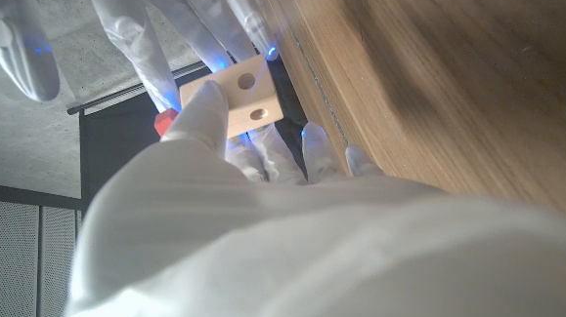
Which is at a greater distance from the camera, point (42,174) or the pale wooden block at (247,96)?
point (42,174)
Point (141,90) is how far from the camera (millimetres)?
~899 millimetres
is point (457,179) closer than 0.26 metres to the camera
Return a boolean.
true
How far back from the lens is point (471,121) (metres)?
~0.137 metres
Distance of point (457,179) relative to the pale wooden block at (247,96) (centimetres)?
~16.6 centimetres
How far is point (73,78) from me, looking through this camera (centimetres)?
~81.0 centimetres
